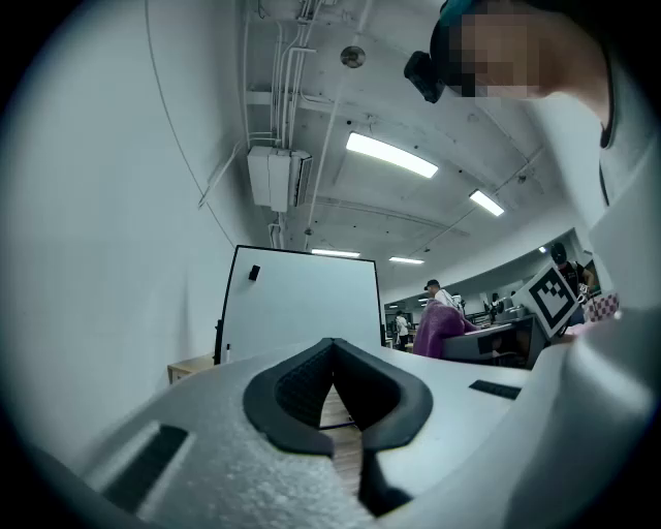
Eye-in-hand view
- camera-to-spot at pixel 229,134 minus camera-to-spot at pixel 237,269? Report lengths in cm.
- 22.6 centimeters
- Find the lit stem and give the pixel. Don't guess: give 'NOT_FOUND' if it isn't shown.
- NOT_FOUND
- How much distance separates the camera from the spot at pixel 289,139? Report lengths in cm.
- 155.9 centimeters
